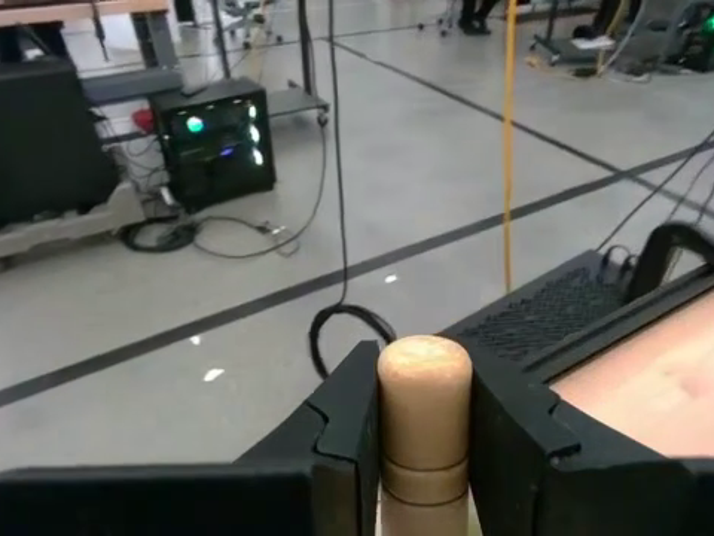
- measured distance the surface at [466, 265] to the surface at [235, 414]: 1.0 meters.
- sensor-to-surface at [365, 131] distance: 3.0 meters.
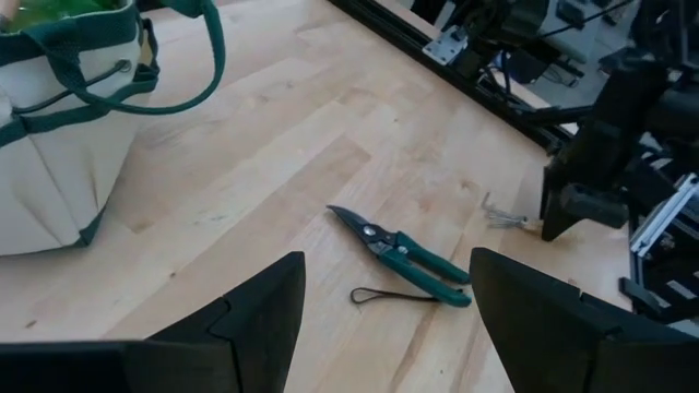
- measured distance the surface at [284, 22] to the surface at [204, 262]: 0.4 meters.
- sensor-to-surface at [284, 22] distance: 0.6 meters.
